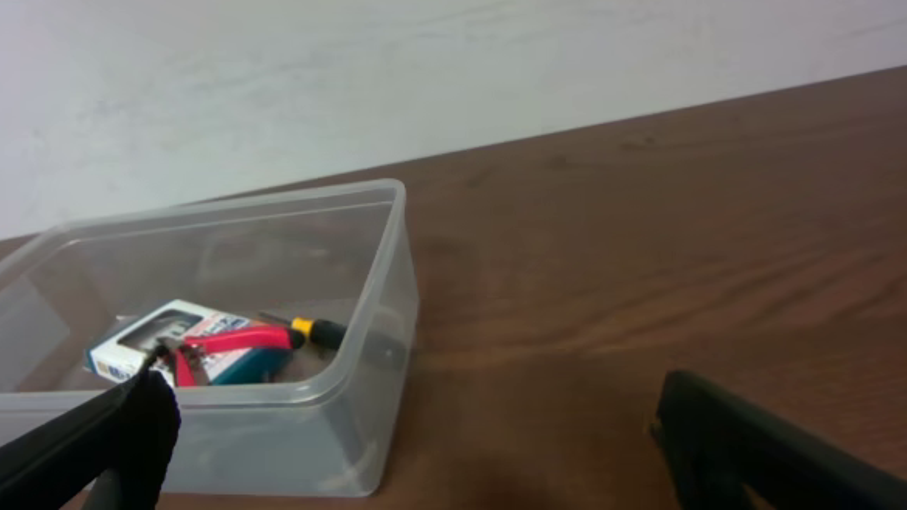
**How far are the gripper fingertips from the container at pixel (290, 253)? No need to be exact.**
33 cm

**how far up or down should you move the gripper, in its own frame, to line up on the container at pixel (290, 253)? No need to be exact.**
12 cm down

